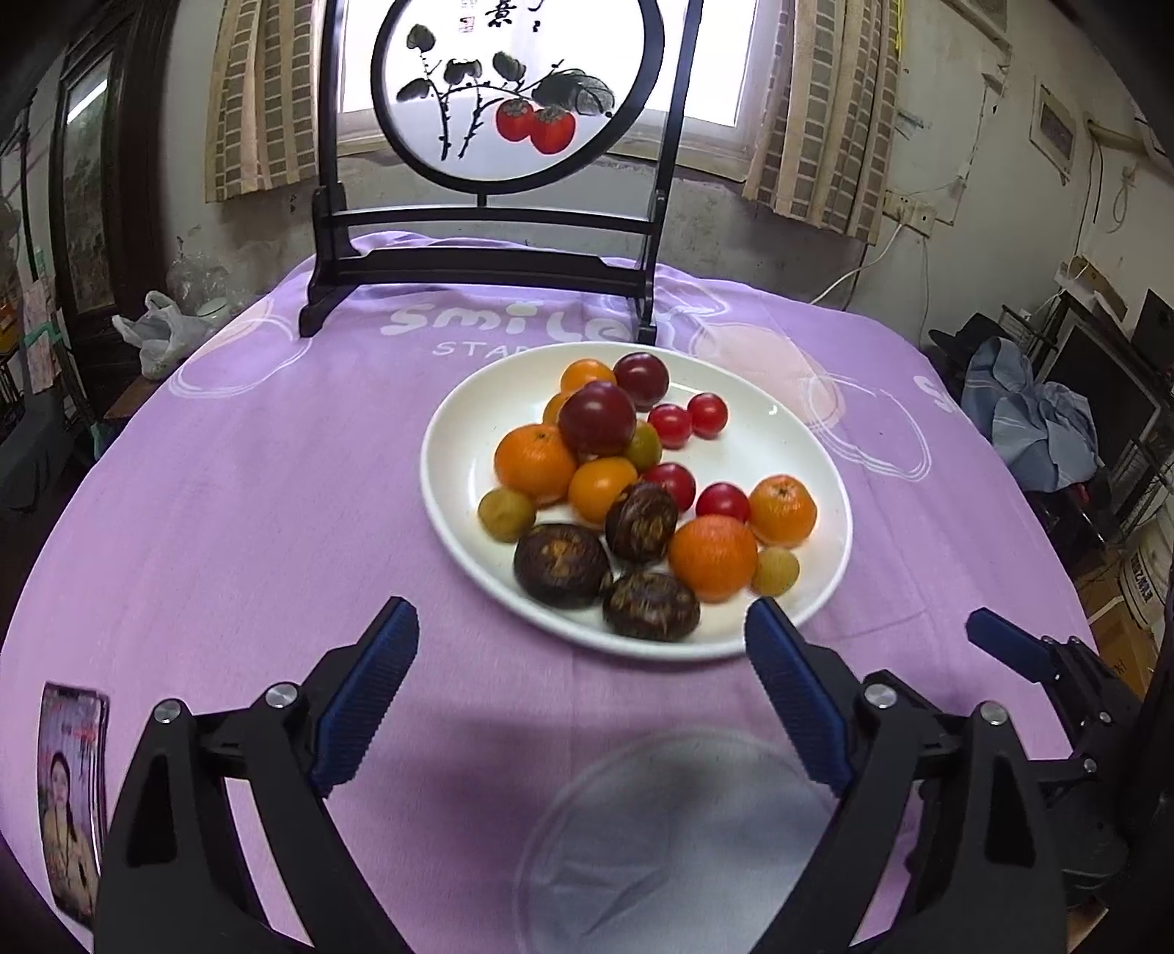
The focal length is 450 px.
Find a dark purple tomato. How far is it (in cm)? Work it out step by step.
Position in the image: (596, 419)
Opposite edges: (559, 412), (635, 424)
Span in pixels = sqrt((635 - 559)^2 + (424 - 412)^2) = 77 px
Real span ≈ 3.9 cm
Depth = focal length * real span / span in pixels = 450 * 3.9 / 77 = 22.8 cm
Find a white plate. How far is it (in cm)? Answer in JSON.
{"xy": [764, 439], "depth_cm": 31.6}
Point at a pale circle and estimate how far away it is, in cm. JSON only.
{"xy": [682, 842], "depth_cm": 14.0}
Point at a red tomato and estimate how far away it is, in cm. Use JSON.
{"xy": [552, 130], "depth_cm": 30.5}
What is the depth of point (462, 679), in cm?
18.3
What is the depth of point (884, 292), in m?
0.958
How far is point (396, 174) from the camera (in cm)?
82.9
